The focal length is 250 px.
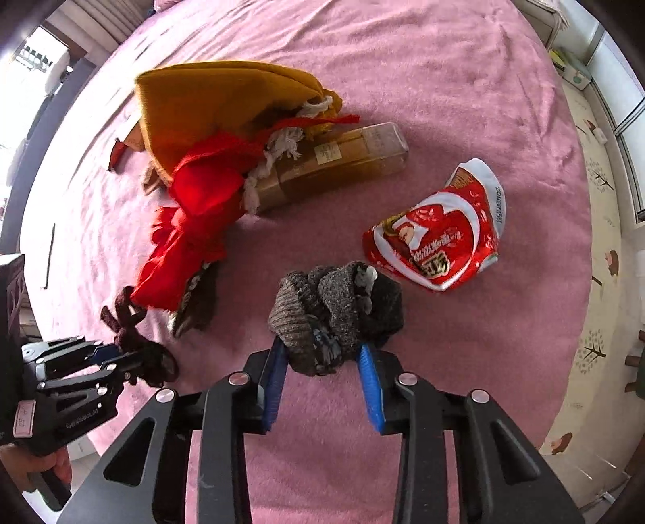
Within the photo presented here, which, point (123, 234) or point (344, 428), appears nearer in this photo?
point (344, 428)

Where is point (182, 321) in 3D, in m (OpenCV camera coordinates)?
(-0.096, 0.035, 0.150)

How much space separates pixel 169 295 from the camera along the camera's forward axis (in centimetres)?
12.2

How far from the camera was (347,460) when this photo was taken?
0.14m

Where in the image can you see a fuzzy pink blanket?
[402, 60]

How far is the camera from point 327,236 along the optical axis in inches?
6.39

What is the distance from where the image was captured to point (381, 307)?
0.368 ft

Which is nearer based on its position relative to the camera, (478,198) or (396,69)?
(478,198)

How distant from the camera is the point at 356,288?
111 millimetres

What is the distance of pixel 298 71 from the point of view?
11.5cm

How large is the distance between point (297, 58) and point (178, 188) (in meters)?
0.21

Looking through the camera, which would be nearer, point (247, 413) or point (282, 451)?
point (247, 413)

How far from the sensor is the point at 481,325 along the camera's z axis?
135mm

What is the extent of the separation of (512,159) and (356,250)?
6.10 inches

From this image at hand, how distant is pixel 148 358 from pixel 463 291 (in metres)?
0.23

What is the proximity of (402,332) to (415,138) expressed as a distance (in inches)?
5.53

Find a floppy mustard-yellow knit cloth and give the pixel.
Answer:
[209, 100]

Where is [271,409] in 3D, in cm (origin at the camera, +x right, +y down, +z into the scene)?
(-1.7, 4.8, 7.4)

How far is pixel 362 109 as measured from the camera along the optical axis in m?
0.17
